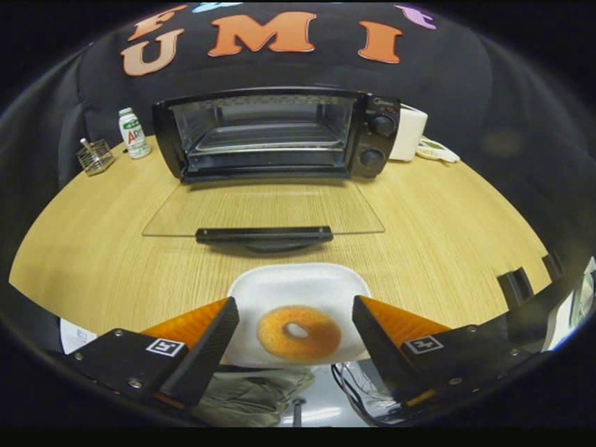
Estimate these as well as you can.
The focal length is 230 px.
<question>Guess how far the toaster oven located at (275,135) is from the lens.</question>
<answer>around 371 millimetres</answer>
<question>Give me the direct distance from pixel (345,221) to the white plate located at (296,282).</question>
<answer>around 124 millimetres</answer>
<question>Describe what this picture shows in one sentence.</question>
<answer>A two-fingered gripper is in front of a wooden table with a ring-shaped bread or donut on a white plate and an open toaster oven behind it.</answer>
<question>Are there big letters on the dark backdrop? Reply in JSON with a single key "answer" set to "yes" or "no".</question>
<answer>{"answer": "yes"}</answer>
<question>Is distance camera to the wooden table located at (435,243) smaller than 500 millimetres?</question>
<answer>yes</answer>
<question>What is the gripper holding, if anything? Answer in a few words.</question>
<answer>Nothing, its jaws are open.</answer>
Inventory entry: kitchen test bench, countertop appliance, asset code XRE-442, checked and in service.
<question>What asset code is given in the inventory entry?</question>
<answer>The asset code is XRE-442.</answer>
